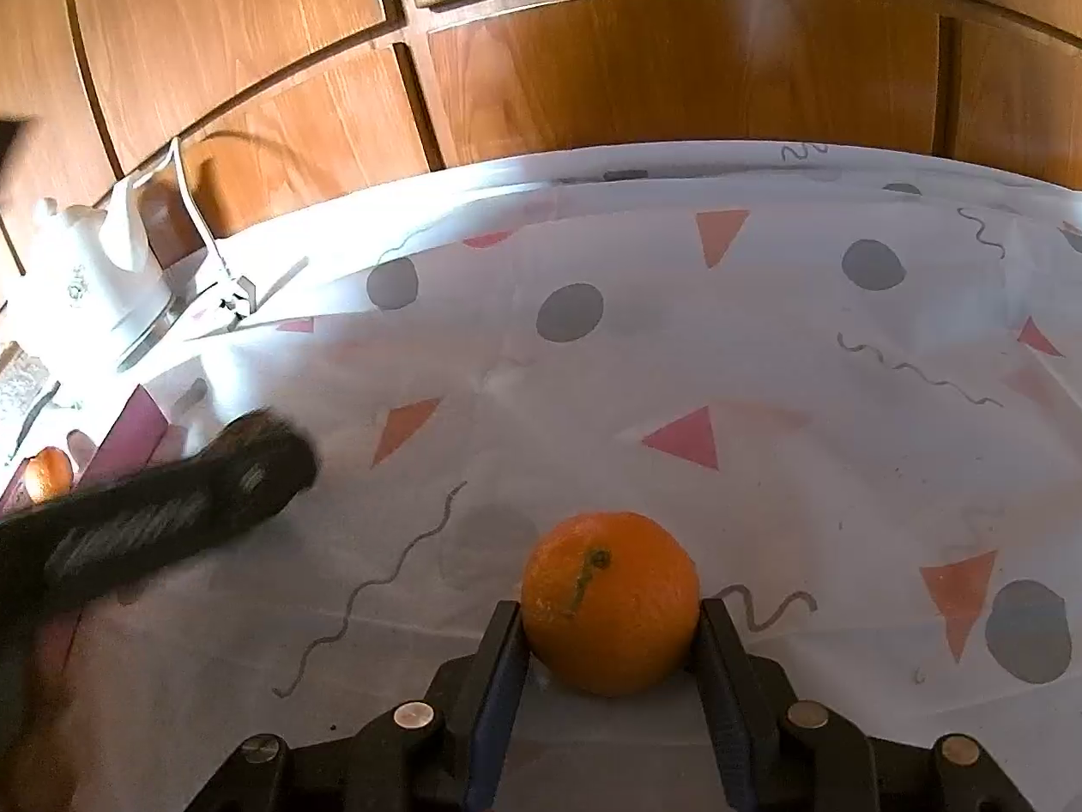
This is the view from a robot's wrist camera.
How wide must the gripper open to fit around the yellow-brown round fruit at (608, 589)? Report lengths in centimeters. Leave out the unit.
3.7
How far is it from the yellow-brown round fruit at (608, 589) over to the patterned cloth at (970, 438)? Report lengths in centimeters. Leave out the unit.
13.5
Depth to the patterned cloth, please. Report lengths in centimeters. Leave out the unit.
14.7
